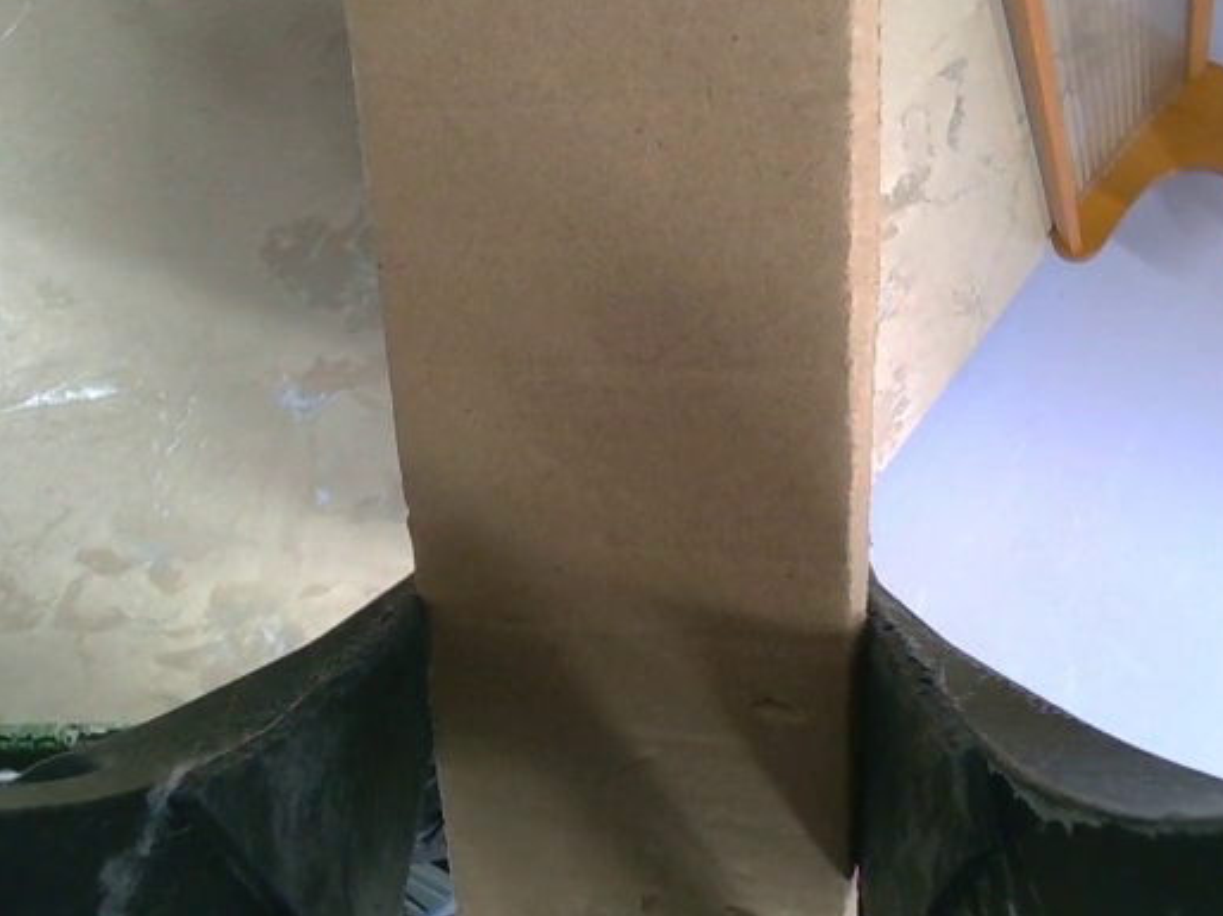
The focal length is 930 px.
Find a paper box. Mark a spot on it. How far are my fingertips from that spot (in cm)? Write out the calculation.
Where the fingertips would meet: at (643, 592), depth ≈ 14.8 cm
Paper box: at (624, 331), depth ≈ 11.1 cm
Forward = object depth − fingertip depth = 11.1 − 14.8 = -3.7 cm
Right of the fingertips ≈ 0.0 cm
Down from the fingertips ≈ -3.7 cm
Total distance = √(forward² + right² + down²) = √((-3.7)² + 0.0² + (-3.7)²) = 5.2 cm
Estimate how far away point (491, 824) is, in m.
0.136
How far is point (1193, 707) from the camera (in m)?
0.704
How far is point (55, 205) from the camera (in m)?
0.226
